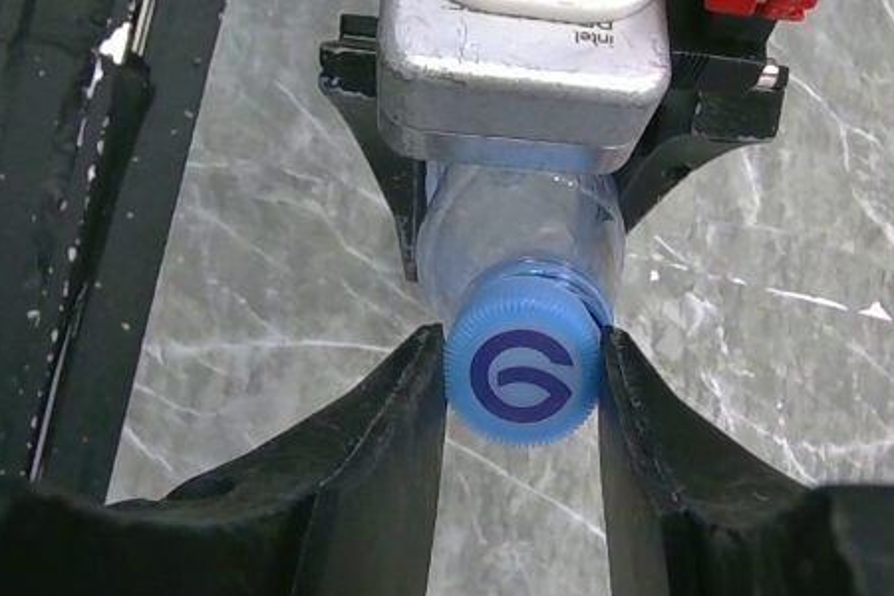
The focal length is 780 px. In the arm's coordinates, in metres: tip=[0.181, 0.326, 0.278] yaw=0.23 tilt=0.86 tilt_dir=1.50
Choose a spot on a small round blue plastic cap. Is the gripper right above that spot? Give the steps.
Small round blue plastic cap: at (523, 344)
Going straight down, the gripper lands at: (521, 346)
Offset right in the image ≈ -0.002 m
Offset up in the image ≈ 0.001 m
Image right, in the arm's axes = (cos(yaw), sin(yaw)) = (cos(0.23), sin(0.23)) = (0.974, 0.228)
Image up, in the arm's axes = (-sin(yaw), cos(yaw)) = (-0.228, 0.974)
Move = offset right · image right + offset up · image up = -0.002 · (0.974, 0.228) + 0.001 · (-0.228, 0.974) = (-0.002, 0.001) m
Target = tip + move = (0.181, 0.326) + (-0.002, 0.001) = (0.179, 0.327) m
Distance to move = √((-0.002)² + 0.001²) = 0.002 m
Lined up (within 0.02 m)? 0.002 < 0.02, so yes
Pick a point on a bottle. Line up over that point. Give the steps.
Bottle: at (519, 249)
Going straight down, the gripper lands at: (521, 346)
Offset right in the image ≈ -0.001 m
Offset up in the image ≈ 0.019 m
Image right, in the arm's axes = (cos(yaw), sin(yaw)) = (cos(0.23), sin(0.23)) = (0.974, 0.228)
Image up, in the arm's axes = (-sin(yaw), cos(yaw)) = (-0.228, 0.974)
Move = offset right · image right + offset up · image up = -0.001 · (0.974, 0.228) + 0.019 · (-0.228, 0.974) = (-0.005, 0.018) m
Target = tip + move = (0.181, 0.326) + (-0.005, 0.018) = (0.176, 0.344) m
Distance to move = √((-0.005)² + 0.018²) = 0.019 m
Already lined up (within 0.02 m)? 0.019 < 0.02, so yes
